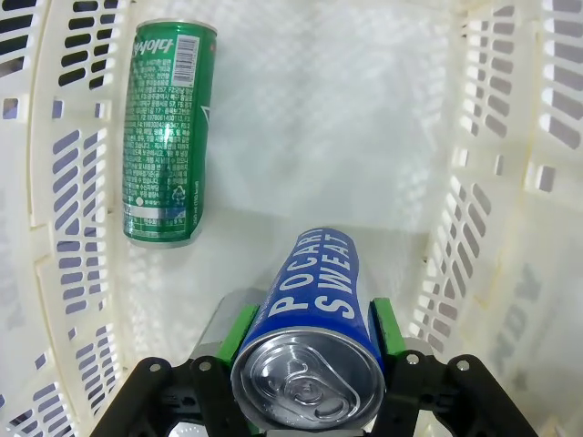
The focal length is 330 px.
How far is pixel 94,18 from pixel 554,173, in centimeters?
24.7 cm
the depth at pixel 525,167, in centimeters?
11.5 cm
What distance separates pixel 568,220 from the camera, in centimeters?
8.5 cm
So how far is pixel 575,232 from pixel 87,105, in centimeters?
24.8 cm
